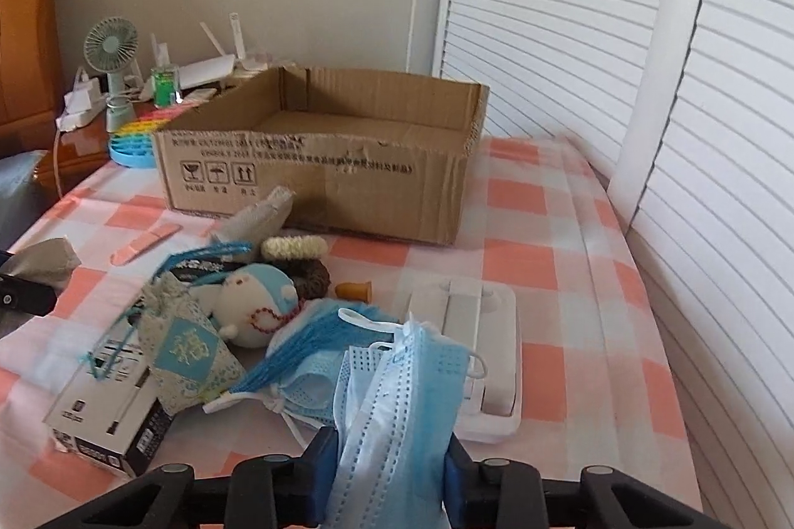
The real width of the round plush near (259, 299) is roughly 0.049 meters.
From the viewpoint of this photo, the round plush near (259, 299) is 0.242 meters away.
The Euclidean distance from the round plush near (259, 299) to the cardboard box near (370, 149) measures 0.134 meters.
